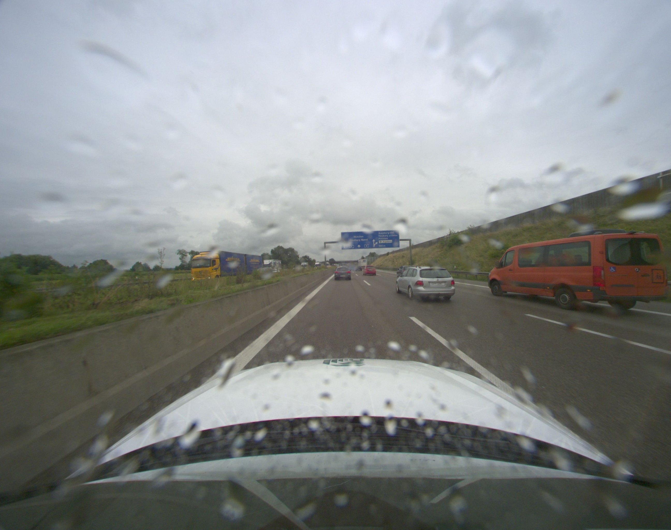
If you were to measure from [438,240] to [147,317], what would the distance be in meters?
70.6

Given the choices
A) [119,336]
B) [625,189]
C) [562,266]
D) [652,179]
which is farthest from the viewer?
[625,189]

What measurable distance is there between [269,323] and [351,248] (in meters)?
54.7

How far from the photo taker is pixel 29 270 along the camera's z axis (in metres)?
3.32

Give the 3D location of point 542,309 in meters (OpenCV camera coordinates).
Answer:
(6.61, 1.47, 8.20)

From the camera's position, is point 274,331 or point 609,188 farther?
point 609,188

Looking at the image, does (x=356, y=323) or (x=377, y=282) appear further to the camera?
(x=377, y=282)

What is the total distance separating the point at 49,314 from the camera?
3.62m

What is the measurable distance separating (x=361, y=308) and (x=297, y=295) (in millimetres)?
4437

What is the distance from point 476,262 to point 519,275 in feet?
85.7

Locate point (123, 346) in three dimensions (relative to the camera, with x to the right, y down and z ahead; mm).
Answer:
(-2391, 904, 2767)

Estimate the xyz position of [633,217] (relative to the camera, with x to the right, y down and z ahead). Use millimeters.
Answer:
(22821, -3559, 19553)

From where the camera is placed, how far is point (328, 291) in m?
15.2

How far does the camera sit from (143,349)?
3.02m

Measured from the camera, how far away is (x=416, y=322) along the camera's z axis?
6.60 metres

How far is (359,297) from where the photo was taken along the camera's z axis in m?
11.9

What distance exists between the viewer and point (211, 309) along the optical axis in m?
4.64

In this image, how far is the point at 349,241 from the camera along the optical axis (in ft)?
201

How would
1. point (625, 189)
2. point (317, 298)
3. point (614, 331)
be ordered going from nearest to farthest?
point (614, 331) → point (317, 298) → point (625, 189)

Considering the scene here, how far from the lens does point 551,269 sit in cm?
876

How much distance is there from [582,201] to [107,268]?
3758 cm

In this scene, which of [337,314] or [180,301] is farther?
[337,314]

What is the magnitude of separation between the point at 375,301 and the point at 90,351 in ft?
29.3
